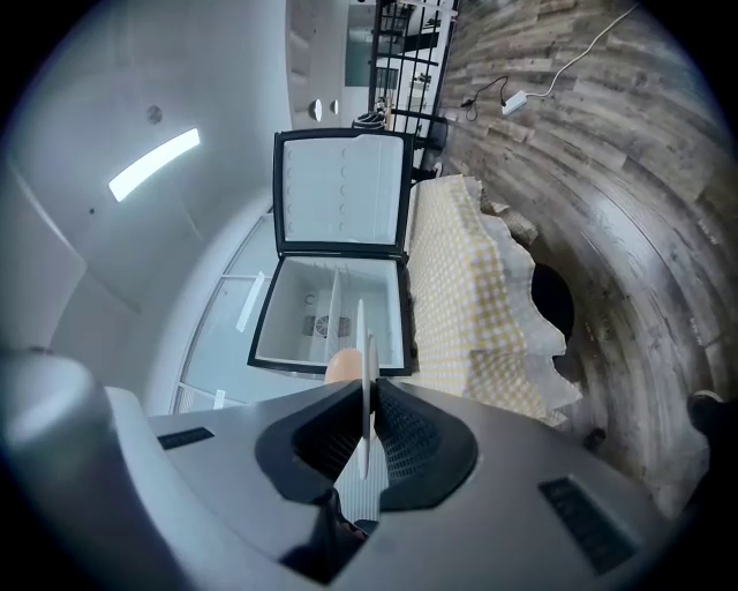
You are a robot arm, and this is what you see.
Need to know if the egg at (340, 367) is further from the camera than pixel (266, 316). Yes or no?

no

So how far away from us is pixel (339, 378) in this picture? [cm] Write numbers in words.

fourteen centimetres

Tell me the distance from the viewpoint to pixel (269, 172). [cm] Write numbers in words.

two hundred forty-one centimetres

how far between the egg at (340, 367) and pixel (339, 378)
[cm] Write numbers in words.

one centimetre

What's the depth to pixel (494, 173)? [cm] Write numbers in words.

ninety-six centimetres

